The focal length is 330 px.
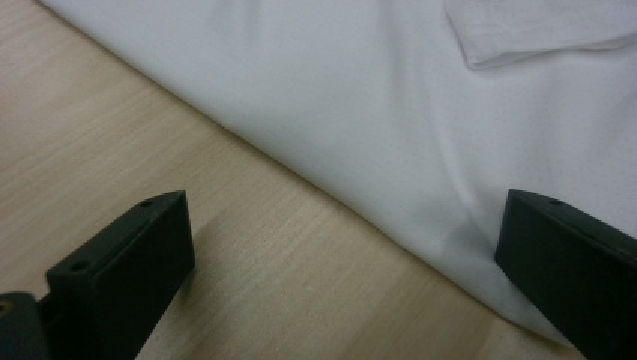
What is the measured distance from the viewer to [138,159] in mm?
117

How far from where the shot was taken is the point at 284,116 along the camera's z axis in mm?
124

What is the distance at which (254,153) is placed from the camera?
0.393 ft

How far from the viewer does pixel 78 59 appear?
0.453 ft

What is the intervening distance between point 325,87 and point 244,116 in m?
0.03

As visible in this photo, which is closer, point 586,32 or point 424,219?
point 424,219

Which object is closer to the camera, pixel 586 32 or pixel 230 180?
pixel 230 180

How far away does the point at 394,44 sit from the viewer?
0.14 metres

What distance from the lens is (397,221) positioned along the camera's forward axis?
10.6 centimetres

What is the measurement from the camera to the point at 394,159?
0.12 m

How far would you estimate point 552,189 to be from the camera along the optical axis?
0.10 meters

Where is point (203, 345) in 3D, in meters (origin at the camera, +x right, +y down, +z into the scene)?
(-0.032, 0.047, 0.091)

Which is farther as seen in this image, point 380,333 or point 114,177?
point 114,177

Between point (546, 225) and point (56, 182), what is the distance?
0.15 metres

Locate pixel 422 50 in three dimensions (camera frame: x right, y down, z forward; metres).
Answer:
(0.046, -0.057, 0.142)

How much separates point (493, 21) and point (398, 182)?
0.10m

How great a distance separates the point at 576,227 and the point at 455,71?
0.294 feet
